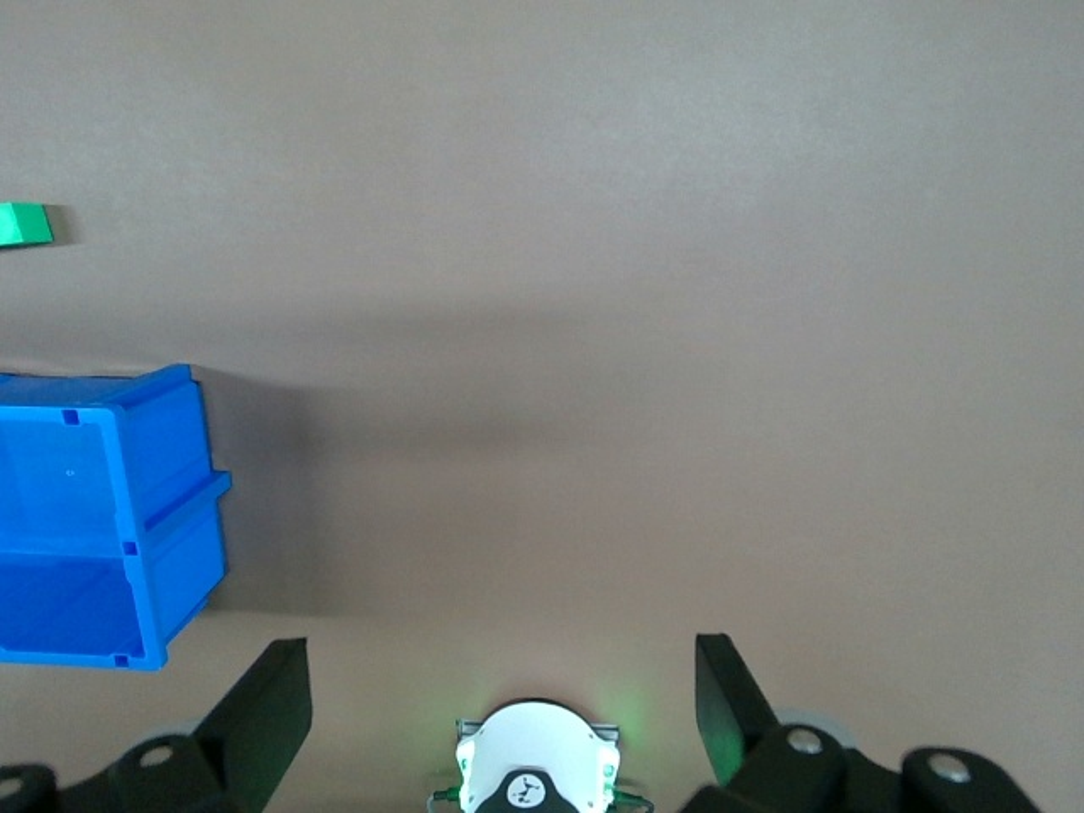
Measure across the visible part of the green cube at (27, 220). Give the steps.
Real span ≈ 3.9 cm
Endpoints: (27, 202), (27, 246)
Apparent span = 246 − 202 = 44 px
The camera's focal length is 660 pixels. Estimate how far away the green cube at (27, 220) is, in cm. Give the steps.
Depth = focal length × real span / apparent span = 660 × 3.9 / 44 = 58.5 cm
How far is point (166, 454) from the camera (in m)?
0.604
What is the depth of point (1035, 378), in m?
0.591
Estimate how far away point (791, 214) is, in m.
0.565
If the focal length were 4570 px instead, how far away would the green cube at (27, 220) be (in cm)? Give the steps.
Depth = focal length × real span / apparent span = 4570 × 3.9 / 44 = 405.1 cm
